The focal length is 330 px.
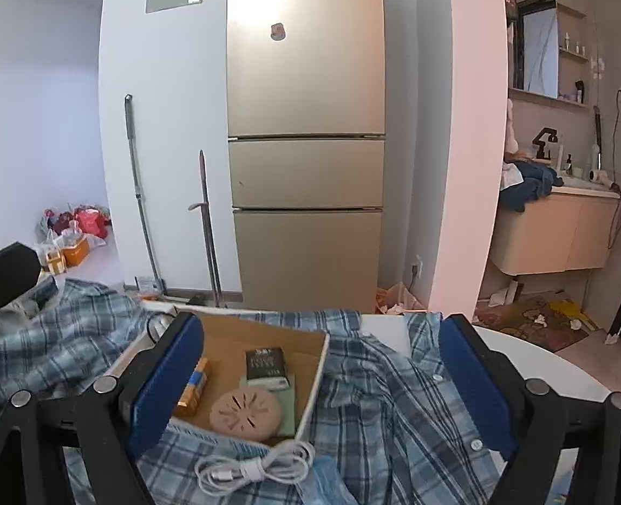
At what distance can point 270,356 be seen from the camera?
0.410 metres

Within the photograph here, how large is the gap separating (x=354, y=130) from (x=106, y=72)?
4.766ft

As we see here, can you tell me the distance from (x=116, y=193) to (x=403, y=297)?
166.6 cm

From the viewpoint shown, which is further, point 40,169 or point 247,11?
point 40,169

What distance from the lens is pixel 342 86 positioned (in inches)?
38.12

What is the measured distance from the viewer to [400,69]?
1.389 metres

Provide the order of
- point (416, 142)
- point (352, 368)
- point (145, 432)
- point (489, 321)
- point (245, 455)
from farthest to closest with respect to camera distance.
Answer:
point (489, 321)
point (416, 142)
point (352, 368)
point (245, 455)
point (145, 432)

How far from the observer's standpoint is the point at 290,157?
1.070m

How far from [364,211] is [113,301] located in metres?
0.850

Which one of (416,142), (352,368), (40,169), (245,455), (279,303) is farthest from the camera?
(40,169)

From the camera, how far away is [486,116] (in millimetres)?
1037

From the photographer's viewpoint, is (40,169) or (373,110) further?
(40,169)

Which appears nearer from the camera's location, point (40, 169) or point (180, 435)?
point (180, 435)

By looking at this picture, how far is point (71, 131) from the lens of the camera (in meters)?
2.535

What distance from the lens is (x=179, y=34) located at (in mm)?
1318

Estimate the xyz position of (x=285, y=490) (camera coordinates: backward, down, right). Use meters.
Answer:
(-0.263, 0.233, -0.026)

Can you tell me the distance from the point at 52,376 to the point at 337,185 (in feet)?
3.203

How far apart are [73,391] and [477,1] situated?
1.539m

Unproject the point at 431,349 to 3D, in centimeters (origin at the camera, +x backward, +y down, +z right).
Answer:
(-41.8, 13.3, 16.3)

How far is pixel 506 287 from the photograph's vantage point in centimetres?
174.4

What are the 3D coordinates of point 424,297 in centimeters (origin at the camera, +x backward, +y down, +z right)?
(-144.1, 20.8, 51.2)

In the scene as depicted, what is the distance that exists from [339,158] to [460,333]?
1.026 metres

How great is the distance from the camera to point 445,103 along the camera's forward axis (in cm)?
109.4
